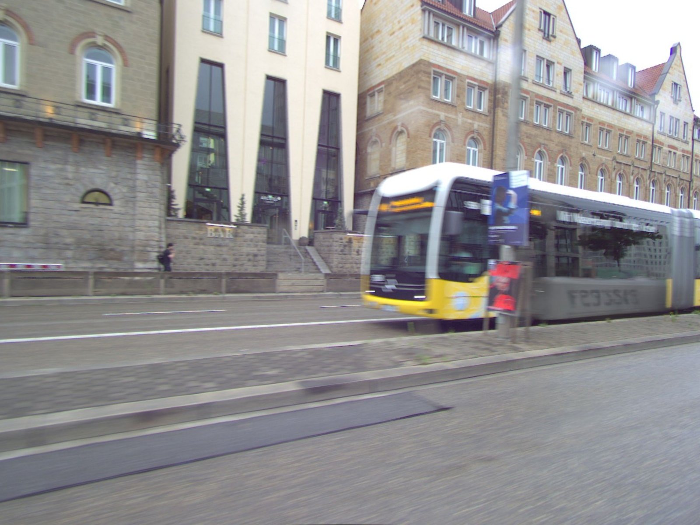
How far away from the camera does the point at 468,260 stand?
29.3 feet

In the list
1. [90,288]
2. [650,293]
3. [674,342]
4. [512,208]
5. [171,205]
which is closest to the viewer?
[512,208]

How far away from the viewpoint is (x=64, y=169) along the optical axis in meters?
16.5

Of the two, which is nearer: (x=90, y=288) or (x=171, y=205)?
(x=90, y=288)

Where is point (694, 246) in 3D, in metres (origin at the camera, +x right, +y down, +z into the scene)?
(11.38, -0.50, 14.37)

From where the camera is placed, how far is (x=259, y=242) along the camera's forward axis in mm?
21255

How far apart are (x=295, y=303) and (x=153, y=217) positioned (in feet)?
26.7

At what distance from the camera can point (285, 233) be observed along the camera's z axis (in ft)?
88.9

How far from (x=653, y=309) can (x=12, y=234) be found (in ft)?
71.3

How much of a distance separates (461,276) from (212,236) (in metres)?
14.3

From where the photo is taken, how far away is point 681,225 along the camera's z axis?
13.9 m

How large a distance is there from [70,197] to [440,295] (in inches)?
596

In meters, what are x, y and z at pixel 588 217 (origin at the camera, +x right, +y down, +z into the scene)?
(6.07, -1.10, 11.05)

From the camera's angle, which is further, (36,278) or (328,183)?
(328,183)

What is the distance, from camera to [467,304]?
8.77 meters

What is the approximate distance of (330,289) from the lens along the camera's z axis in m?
18.3

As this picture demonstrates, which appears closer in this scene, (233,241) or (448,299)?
(448,299)

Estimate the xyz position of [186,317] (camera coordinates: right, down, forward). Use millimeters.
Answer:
(-3827, 1237, 10020)

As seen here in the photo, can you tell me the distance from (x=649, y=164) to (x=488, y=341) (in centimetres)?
4288

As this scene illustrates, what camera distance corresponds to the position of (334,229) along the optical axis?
2335 cm

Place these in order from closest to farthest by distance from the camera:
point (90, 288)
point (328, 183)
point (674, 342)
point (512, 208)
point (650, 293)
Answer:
point (512, 208) → point (674, 342) → point (650, 293) → point (90, 288) → point (328, 183)

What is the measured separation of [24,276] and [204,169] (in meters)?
12.8

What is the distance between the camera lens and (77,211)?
54.9ft
